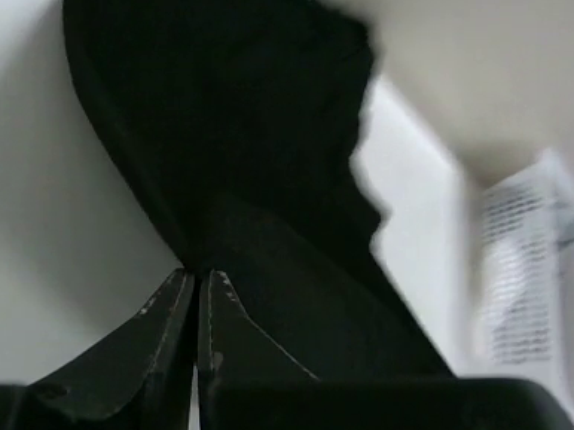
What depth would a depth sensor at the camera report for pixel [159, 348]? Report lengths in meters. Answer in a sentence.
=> In camera coordinates, pixel [159, 348] has a depth of 0.091 m.
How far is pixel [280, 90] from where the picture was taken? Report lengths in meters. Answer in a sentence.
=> Along the camera's viewing axis, pixel [280, 90] is 0.516 m out.
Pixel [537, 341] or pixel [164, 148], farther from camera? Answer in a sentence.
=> Between pixel [537, 341] and pixel [164, 148], the object deeper in the scene is pixel [537, 341].
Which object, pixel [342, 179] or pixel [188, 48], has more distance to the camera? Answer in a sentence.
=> Seen from the camera, of pixel [342, 179] and pixel [188, 48] the further one is pixel [342, 179].
